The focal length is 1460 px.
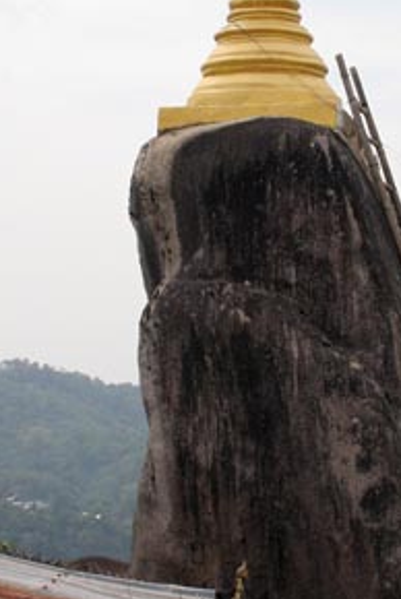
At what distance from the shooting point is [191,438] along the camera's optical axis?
13914 millimetres

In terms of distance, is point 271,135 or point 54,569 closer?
point 54,569

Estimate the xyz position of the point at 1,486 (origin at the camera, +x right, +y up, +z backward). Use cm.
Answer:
(-1037, -973, -7751)

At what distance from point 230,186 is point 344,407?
2.47 m

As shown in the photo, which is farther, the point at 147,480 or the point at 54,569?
the point at 147,480

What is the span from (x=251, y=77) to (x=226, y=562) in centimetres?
518

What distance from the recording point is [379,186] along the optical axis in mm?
14926

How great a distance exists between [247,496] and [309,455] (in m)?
0.70

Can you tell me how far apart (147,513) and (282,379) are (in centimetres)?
198

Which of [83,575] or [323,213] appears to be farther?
[323,213]

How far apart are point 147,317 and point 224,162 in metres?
1.71

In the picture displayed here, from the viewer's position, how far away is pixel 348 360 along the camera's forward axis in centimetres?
1370

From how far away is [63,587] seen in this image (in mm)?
8919

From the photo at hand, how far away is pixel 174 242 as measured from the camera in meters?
14.7

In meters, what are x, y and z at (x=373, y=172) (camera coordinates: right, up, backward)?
(1.78, 1.31, -14.95)

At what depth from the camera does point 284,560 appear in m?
13.4

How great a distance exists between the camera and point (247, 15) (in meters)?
16.2

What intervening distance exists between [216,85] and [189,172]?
1.49 metres

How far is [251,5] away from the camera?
639 inches

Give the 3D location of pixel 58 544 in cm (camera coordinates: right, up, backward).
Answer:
(-612, -1061, -6449)

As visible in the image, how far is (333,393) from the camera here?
534 inches
